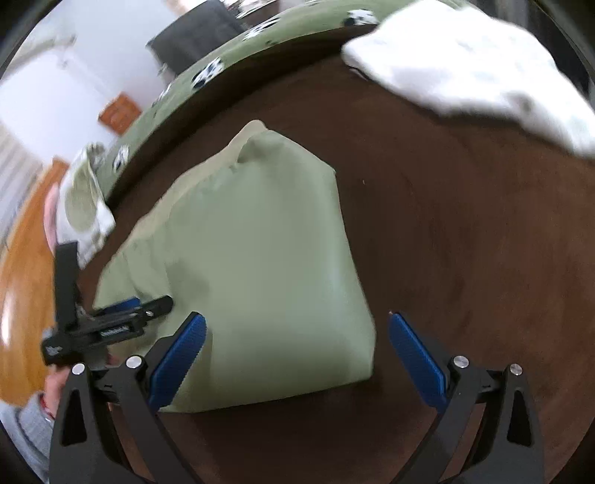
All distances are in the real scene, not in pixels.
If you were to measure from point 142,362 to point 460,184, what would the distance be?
0.256 metres

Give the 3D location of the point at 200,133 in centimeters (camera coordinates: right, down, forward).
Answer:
(-23.9, -29.4, 49.7)

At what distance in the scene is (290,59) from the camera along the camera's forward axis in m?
0.399

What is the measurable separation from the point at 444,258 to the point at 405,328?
9.5 centimetres

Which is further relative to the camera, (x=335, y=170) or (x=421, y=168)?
(x=335, y=170)

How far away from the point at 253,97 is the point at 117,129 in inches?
72.30

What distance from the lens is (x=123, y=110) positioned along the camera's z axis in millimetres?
1360

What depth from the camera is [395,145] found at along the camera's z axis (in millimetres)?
222

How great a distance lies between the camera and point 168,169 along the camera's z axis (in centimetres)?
49.8

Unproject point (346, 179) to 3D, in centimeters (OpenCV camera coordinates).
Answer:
(5.3, -7.4, 23.1)

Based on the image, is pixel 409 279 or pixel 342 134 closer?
pixel 409 279

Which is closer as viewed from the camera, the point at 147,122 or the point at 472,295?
the point at 472,295

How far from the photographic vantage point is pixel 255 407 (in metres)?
0.163

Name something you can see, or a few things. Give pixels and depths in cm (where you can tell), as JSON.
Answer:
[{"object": "brown blanket", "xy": [465, 242], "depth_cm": 14.8}, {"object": "grey sleeve", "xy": [30, 432]}, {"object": "green sheet", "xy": [230, 59], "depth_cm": 38.5}]

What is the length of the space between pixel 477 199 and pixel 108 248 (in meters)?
0.818

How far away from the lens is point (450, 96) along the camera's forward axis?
0.180 metres

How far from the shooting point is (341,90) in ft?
1.042

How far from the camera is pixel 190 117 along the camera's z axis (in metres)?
0.482
